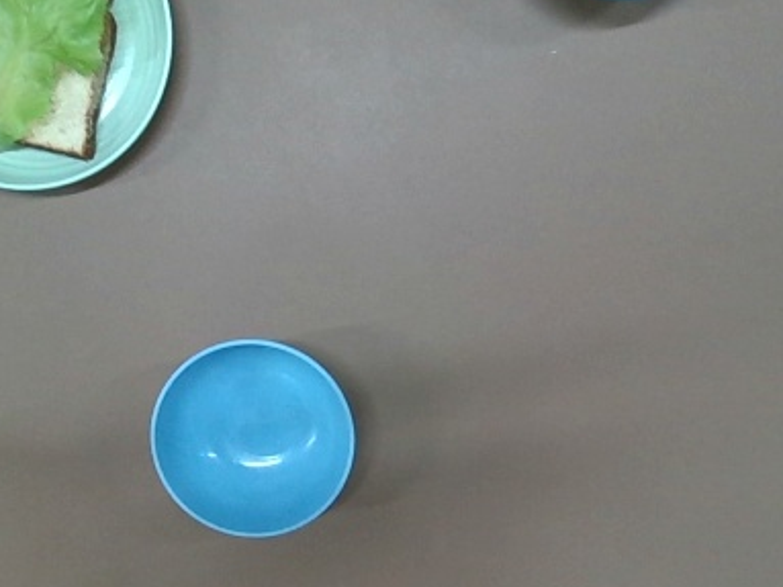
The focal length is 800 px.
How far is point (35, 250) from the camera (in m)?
0.554
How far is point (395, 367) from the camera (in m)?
0.570
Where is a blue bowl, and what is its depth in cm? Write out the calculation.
Position in the image: (252, 436)
Endpoints: (150, 438), (356, 438)
Apparent size = 356 - 150 = 206 px
True size ≈ 13.8 cm
Depth = focal length · true size / apparent size = 800 · 13.8 / 206 = 53.6 cm
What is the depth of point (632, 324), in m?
0.566
